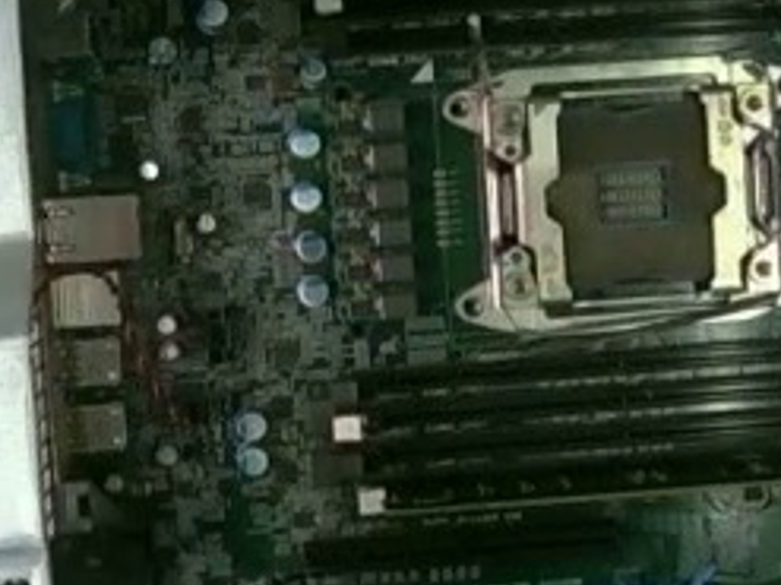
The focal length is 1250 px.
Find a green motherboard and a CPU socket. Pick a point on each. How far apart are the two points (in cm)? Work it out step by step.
Green motherboard: at (747, 469), depth ~ 34.5 cm
CPU socket: at (637, 178), depth ~ 34.9 cm
Difference across the image ~ 8.6 cm
Depth difference = 34.9 - 34.5 = 0.4 cm
Distance = sqrt(difference across the image**2 + depth difference**2) = sqrt(8.6**2 + 0.4**2) = 8.6 cm
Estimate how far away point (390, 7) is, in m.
0.34
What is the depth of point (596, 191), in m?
0.35
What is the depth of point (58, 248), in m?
0.32
